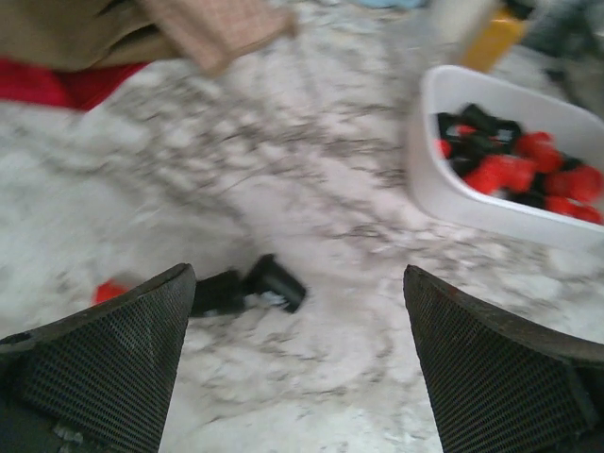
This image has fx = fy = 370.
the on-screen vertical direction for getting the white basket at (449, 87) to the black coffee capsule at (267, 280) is down
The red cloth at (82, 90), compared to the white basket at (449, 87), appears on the left side in the image.
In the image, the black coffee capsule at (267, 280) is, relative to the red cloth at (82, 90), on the right.
